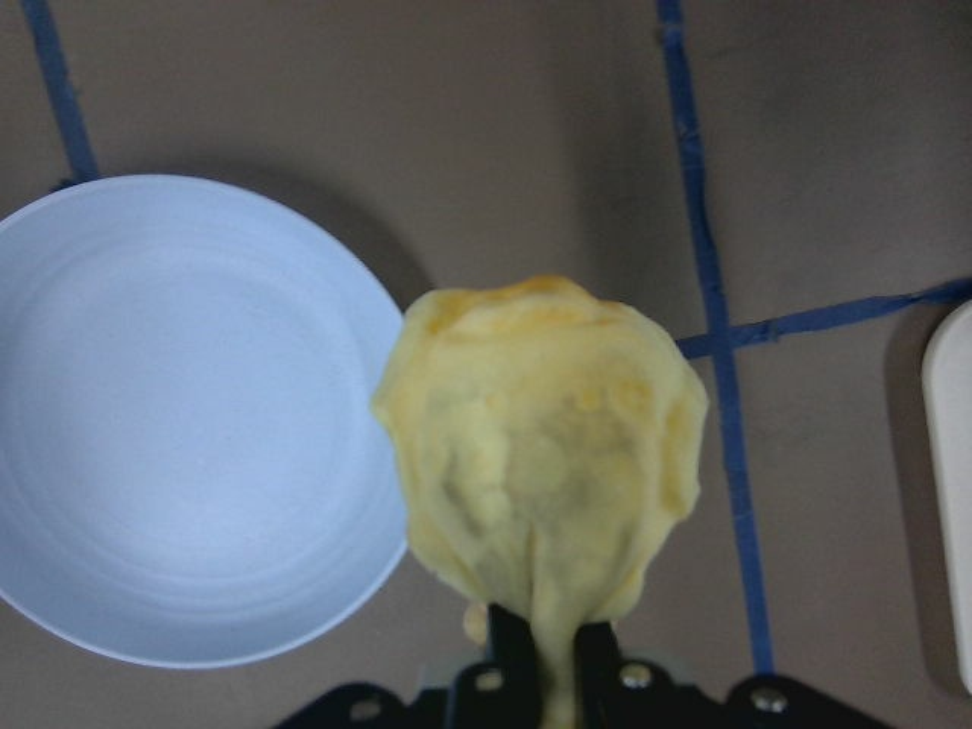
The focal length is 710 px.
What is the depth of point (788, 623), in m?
0.327
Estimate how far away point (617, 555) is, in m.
0.143
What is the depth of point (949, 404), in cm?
31.3
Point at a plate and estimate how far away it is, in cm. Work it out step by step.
Position in the image: (204, 512)
Endpoints: (202, 179), (202, 667)
Size in the image = 667 - 179 = 488 px
Real size: about 18.8 cm
Distance from the camera = focal length * real size / size in the image = 710 * 18.8 / 488 = 27.4 cm
